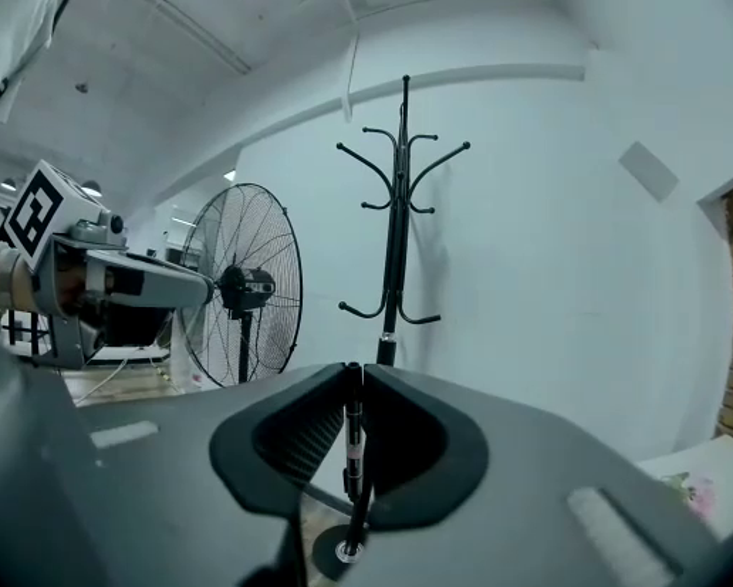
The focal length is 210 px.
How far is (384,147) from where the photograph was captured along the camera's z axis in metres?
0.835

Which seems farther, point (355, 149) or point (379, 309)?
point (355, 149)

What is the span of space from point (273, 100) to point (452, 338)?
197.9cm

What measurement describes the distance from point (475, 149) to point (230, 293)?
1076 mm

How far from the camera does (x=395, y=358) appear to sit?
2.535ft

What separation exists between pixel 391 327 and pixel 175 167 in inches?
137.44

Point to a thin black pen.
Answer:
(355, 474)

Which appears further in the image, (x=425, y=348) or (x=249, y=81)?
(x=249, y=81)

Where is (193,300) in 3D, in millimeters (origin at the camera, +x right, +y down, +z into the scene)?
(-132, 9, 139)

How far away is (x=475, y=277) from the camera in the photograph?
679 mm

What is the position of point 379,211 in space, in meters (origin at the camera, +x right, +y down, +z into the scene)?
(0.057, -0.332, 0.825)

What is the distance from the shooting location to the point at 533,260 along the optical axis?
23.72 inches

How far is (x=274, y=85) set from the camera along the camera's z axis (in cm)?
120.5

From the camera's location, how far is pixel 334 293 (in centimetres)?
88.3

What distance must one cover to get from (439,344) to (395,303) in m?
0.271

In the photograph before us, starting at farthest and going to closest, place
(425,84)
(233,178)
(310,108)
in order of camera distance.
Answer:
1. (233,178)
2. (310,108)
3. (425,84)

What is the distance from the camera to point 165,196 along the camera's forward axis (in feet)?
7.518

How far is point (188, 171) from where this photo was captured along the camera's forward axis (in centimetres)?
171.2
